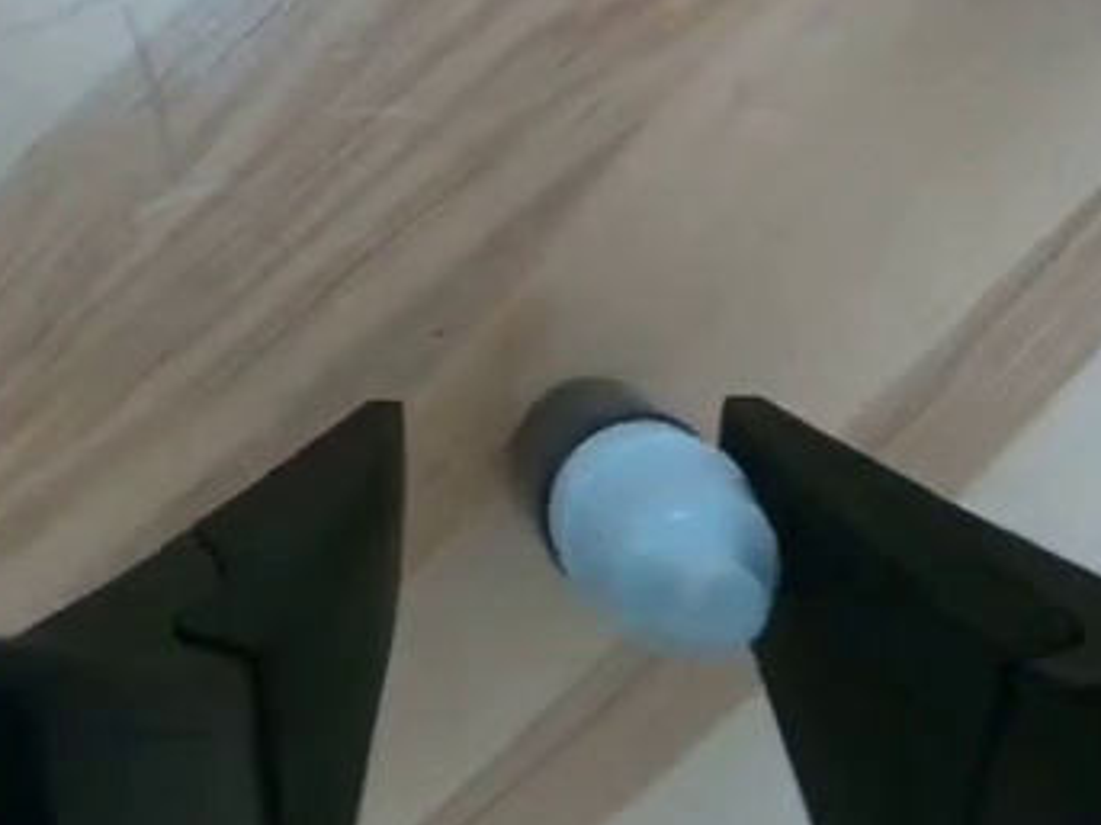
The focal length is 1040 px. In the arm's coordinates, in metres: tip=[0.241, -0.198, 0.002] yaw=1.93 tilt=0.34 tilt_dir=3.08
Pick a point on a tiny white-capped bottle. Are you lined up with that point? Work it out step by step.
Tiny white-capped bottle: at (656, 524)
Where the gripper would land: (571, 451)
Error right in the picture ≈ 0.002 m
Error up in the picture ≈ -0.001 m
Picture right, in the arm's axes = (cos(yaw), sin(yaw)) = (cos(1.93), sin(1.93)) = (-0.352, 0.936)
Picture up, in the arm's axes = (-sin(yaw), cos(yaw)) = (-0.936, -0.352)
Move = error right * picture right + error up * picture up = 0.002 * (-0.352, 0.936) + (-0.001) * (-0.936, -0.352) = (0.000, 0.002) m
Goal = tip + move = (0.241, -0.198) + (0.000, 0.002) = (0.241, -0.196) m
Length of the move = sqrt(0.000^2 + 0.002^2) = 0.002 m
Lined up (within 0.02 m)? 0.002 < 0.02, so yes
